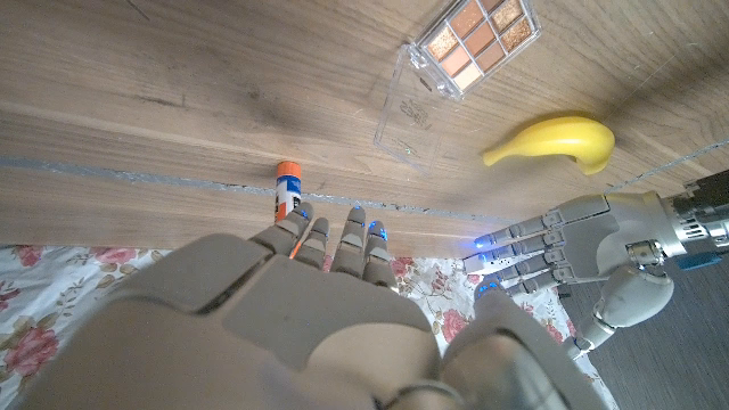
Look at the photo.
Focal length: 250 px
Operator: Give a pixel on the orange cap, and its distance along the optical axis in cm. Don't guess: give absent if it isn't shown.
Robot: 288,169, 28 cm
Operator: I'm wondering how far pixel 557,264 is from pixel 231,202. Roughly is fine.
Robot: 43 cm.
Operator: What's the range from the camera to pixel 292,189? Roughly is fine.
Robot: 27 cm.
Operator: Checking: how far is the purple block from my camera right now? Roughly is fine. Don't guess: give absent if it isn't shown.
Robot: absent
